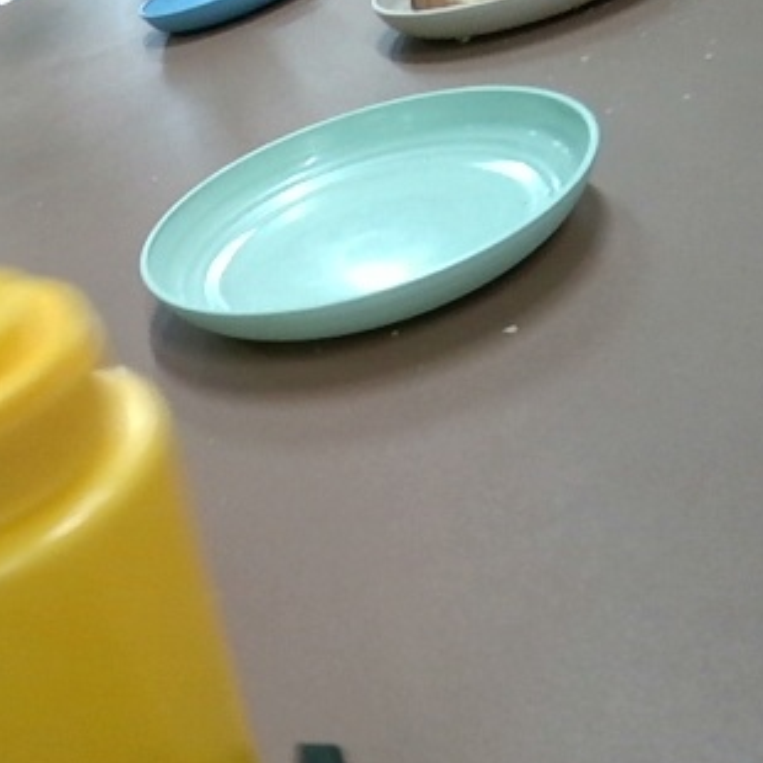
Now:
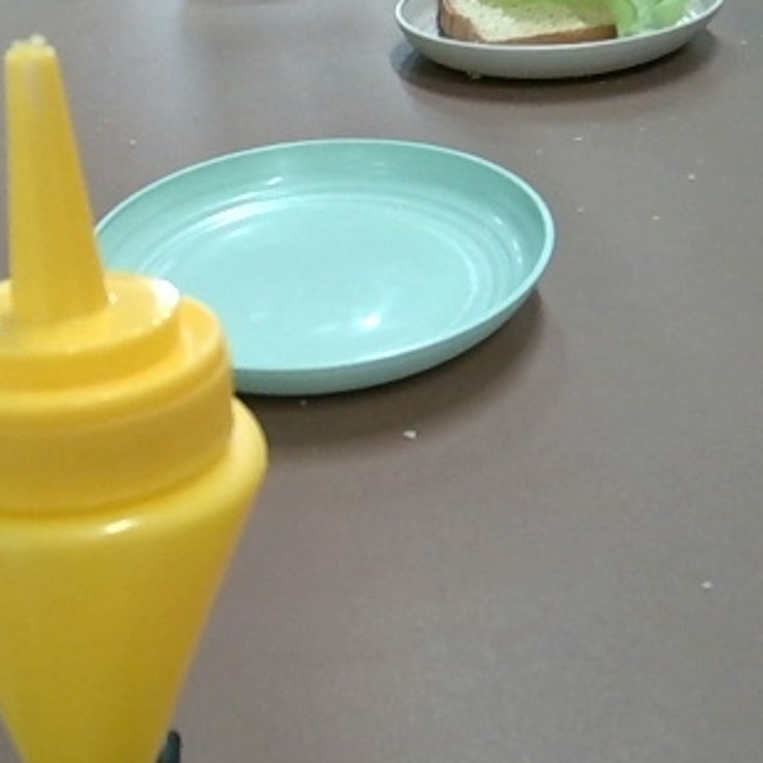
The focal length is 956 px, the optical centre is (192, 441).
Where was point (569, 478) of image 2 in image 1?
[686, 322]
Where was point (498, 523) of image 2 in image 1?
[628, 376]
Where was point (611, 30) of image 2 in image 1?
out of view
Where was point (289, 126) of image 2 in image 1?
[300, 126]
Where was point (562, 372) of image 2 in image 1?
[643, 240]
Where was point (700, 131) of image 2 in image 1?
[702, 20]
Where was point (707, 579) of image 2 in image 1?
out of view
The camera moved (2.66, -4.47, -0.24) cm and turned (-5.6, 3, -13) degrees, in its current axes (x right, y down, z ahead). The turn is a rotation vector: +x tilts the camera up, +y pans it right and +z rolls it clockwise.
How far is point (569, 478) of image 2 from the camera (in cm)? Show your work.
Match in image 1: (686, 322)
Lens distortion: small
With the camera's turn undone = (686, 322) rotated by (5.6, -3, 13) degrees = (654, 339)
Shift in y = 339 - 478 = -139 px
Pixels from centre = 339 - 441 = -102 px
Depth = (focal length · move down - pixels from centre · move ahead) / shift = (956 · (-4.47) - (-102) · (-0.24)) / (-139) = (-4273.32 - 24.48) / (-139) = -4297.8 / (-139) = 30.9 cm
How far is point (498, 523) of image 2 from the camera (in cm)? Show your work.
Match in image 1: (628, 376)
Lens distortion: small
With the camera's turn undone = (628, 376) rotated by (5.6, -3, 13) degrees = (586, 378)
Shift in y = 378 - 523 = -145 px
Pixels from centre = 378 - 441 = -63 px
Depth = (focal length · move down - pixels from centre · move ahead) / shift = (956 · (-4.47) - (-63) · (-0.24)) / (-145) = (-4273.32 - 15.12) / (-145) = -4288.44 / (-145) = 29.6 cm
